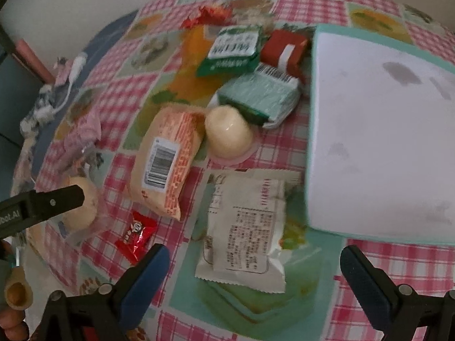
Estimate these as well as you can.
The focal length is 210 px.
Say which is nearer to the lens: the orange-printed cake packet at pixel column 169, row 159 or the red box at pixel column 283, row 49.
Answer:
the orange-printed cake packet
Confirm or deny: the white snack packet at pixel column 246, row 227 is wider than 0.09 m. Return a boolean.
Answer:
false
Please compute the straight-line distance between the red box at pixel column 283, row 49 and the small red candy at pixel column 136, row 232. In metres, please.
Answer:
0.214 m
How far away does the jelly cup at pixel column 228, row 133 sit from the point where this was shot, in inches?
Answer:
5.7 in
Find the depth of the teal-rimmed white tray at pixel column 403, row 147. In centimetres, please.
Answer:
14.6 cm
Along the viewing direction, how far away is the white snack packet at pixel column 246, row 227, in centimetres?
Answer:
13.0 cm
